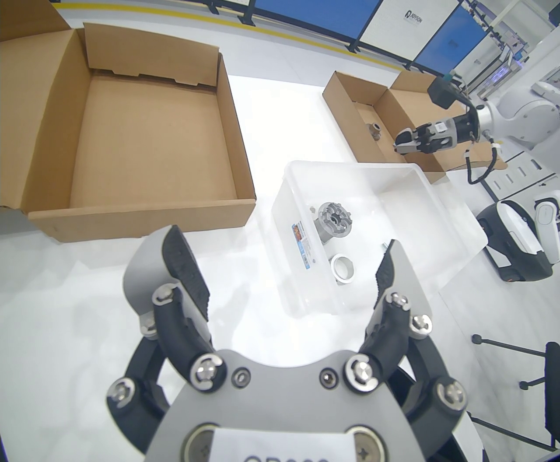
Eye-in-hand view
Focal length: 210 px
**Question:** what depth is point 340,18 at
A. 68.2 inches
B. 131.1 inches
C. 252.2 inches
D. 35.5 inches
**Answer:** A

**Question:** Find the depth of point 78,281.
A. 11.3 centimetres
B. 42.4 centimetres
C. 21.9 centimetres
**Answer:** C

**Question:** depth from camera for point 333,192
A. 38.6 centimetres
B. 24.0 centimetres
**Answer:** A

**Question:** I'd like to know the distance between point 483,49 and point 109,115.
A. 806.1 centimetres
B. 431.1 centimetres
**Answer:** B

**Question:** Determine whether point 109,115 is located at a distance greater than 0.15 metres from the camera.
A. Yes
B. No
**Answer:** A

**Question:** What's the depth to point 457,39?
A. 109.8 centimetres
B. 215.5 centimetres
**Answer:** B

